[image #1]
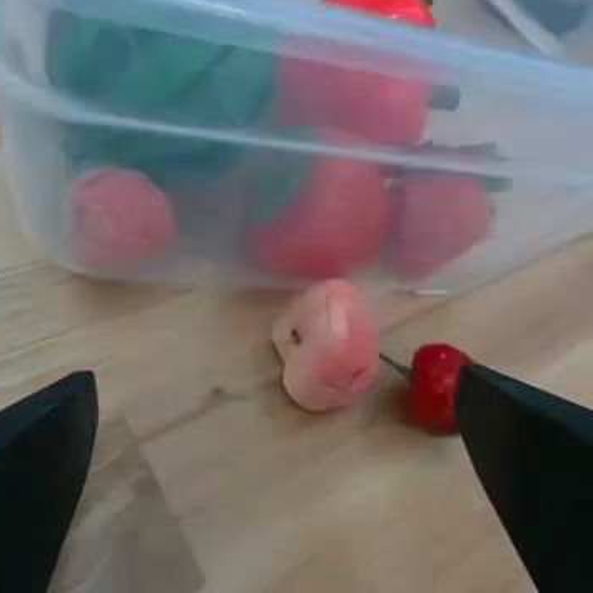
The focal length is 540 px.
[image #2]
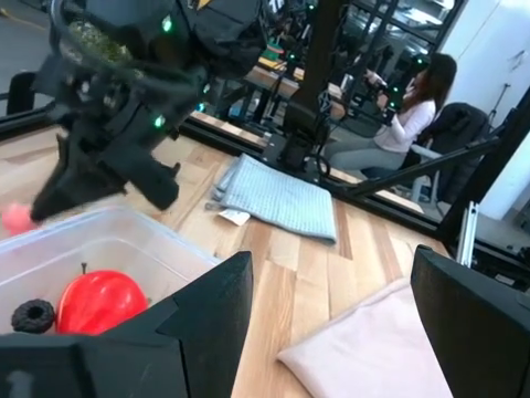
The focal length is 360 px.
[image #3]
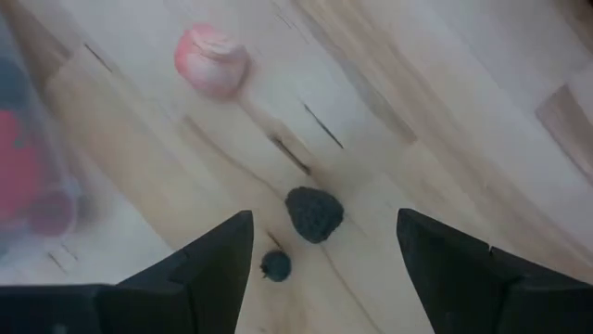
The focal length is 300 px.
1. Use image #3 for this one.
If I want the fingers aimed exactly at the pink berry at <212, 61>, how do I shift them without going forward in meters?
Left: 0.046 m and up: 0.053 m.
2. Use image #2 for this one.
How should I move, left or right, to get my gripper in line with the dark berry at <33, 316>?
Left.
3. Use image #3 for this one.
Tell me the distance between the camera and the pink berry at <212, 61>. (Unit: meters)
About 0.127 m.
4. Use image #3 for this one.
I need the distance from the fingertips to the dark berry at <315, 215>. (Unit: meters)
About 0.025 m.
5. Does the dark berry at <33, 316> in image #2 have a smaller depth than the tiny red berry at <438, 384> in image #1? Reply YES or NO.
NO.
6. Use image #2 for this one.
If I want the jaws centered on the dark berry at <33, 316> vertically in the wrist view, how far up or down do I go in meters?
Down: 0.089 m.
